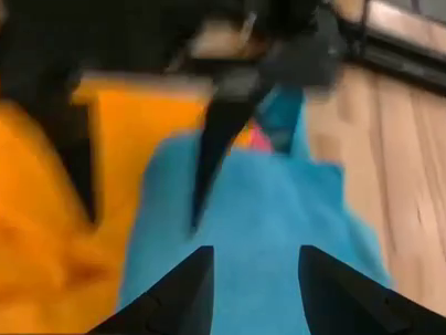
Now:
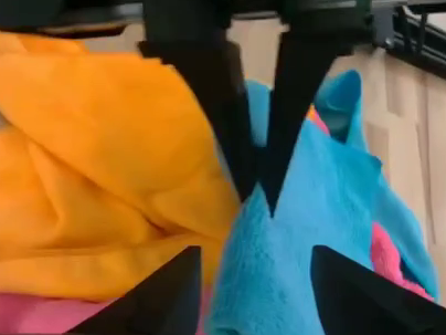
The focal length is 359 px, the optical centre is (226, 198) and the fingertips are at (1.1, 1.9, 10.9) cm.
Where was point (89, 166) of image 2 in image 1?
[4, 210]
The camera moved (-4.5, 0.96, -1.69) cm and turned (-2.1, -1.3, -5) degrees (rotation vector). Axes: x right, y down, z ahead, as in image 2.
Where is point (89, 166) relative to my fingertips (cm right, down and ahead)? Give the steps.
In image 1: (4, 210)
Lens distortion: small
Without the rotation = (4, 210) rotated by (2.1, 1.3, 5) degrees = (15, 178)
Disparity in x = 15 - 89 = -74 px
Pixels from centre = 15 - 226 = -211 px
Depth = (focal length * move right - pixels from centre * move ahead) / disparity = (359 * (-4.5) - (-211) * (-1.69)) / (-74) = (-1615.5 - 356.59) / (-74) = -1972.09 / (-74) = 26.6 cm
Right of the camera = (x - centre x) * depth / focal length = (89 - 226) * 26.6 / 359 = -10.2 cm
Down from the camera = (y - centre y) * depth / focal length = (166 - 198) * 26.6 / 359 = -2.4 cm
From the fingertips = (right, down, depth) - fingertips = (-10.2, -2.4, 26.6) - (1.1, 1.9, 10.9) = (-11.3, -4.3, 15.7) cm
If I closed now, would that point be between the fingertips? no
